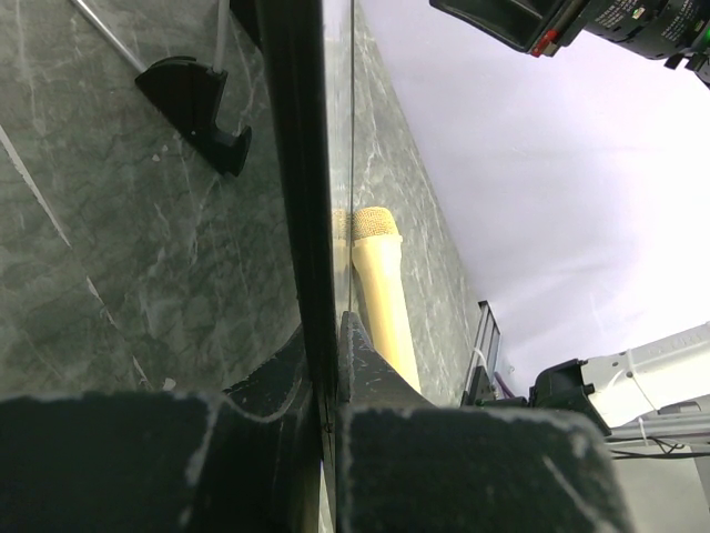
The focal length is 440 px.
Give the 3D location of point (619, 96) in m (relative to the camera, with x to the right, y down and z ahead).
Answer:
(0.387, -0.252, 0.624)

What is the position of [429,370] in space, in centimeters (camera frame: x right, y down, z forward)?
(8.6, 11.4, 48.9)

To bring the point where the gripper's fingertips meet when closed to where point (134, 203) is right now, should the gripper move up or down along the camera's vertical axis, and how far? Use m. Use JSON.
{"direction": "up", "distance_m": 0.051}

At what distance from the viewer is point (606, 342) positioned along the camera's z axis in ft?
2.508

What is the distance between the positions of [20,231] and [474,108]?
659mm

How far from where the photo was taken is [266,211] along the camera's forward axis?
309 millimetres

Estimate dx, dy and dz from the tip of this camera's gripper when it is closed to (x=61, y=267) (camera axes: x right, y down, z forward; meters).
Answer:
(-0.115, -0.019, 0.028)

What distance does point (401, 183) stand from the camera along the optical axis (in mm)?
582

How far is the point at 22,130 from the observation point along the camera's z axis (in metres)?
0.179

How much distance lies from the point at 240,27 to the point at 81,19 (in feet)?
0.497

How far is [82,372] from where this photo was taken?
17.4cm

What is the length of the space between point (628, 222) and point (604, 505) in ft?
2.559

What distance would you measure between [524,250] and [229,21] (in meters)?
0.593

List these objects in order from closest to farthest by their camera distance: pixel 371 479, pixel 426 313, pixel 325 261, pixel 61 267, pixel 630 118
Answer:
pixel 371 479, pixel 325 261, pixel 61 267, pixel 426 313, pixel 630 118

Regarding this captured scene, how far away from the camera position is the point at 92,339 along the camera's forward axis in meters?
0.181

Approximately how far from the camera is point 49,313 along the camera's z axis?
169 millimetres

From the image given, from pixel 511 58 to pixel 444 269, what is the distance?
13.14 inches

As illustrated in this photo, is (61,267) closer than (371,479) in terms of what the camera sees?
No

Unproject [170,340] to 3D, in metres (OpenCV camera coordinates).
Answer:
(-0.090, 0.035, 0.213)

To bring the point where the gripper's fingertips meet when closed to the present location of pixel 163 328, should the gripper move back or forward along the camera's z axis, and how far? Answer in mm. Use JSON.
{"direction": "forward", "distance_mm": 62}

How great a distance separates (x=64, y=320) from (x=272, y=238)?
0.152 m

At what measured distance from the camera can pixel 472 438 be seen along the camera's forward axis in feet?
0.106

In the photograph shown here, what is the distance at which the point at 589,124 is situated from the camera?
0.649 meters

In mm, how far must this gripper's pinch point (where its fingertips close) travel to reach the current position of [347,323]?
23

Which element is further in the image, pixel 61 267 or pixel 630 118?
pixel 630 118

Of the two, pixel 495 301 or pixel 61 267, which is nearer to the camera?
pixel 61 267

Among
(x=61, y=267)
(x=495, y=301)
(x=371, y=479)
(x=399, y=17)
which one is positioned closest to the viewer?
(x=371, y=479)
